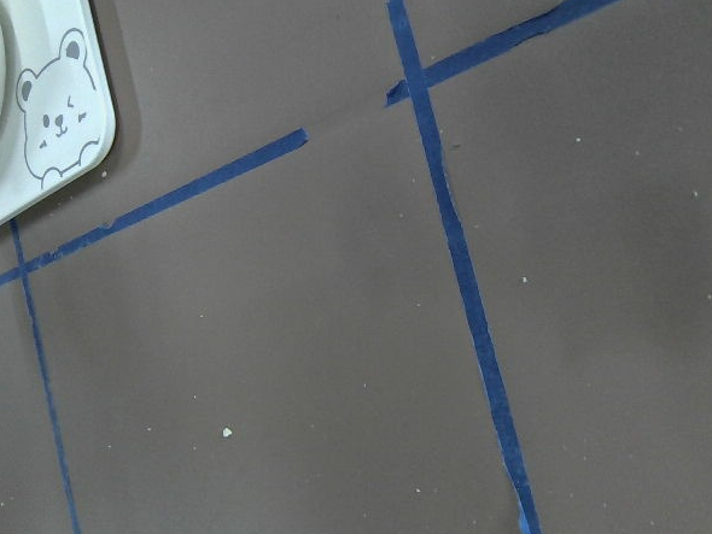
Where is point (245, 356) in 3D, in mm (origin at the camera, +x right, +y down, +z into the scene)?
(-70, 57, 356)

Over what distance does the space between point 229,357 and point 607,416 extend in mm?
226

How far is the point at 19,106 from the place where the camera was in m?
0.468

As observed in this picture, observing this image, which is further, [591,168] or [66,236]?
[66,236]

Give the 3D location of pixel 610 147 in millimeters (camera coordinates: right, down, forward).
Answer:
(107, -50, 233)

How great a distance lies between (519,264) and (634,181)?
60 millimetres

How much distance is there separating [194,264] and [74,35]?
0.684ft

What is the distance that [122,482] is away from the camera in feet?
1.432

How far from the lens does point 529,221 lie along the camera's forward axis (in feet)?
0.833

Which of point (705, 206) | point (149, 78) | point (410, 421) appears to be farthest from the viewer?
point (149, 78)

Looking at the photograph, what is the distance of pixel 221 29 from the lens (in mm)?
344

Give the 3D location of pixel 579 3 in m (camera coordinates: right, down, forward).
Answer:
(0.095, -0.113, 0.234)

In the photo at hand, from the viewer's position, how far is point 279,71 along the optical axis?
0.323 metres

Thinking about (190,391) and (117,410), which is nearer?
(190,391)

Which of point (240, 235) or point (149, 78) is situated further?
point (149, 78)

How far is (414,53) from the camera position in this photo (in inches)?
10.90

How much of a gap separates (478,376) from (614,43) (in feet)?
0.527

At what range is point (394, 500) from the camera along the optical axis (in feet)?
1.002

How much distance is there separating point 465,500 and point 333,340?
0.108 meters

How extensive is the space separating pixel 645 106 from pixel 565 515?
0.184 meters

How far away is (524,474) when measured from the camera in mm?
265

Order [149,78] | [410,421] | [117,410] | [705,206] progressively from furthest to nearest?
[117,410], [149,78], [410,421], [705,206]

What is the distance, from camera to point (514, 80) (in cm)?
25.2
